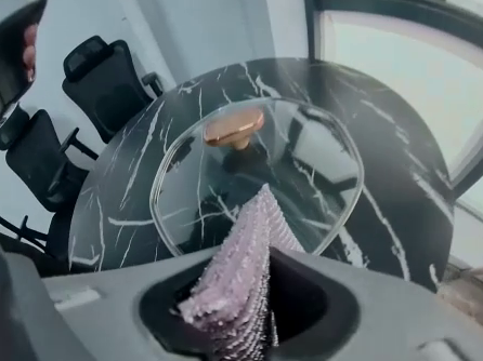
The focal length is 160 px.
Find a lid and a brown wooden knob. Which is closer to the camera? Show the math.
Lid: at (290, 146), depth ≈ 23.8 cm
Brown wooden knob: at (235, 129), depth ≈ 17.6 cm
Depths: 17.6 < 23.8
Closer: brown wooden knob
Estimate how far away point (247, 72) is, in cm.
46.6
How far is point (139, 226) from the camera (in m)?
0.21
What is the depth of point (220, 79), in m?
0.48
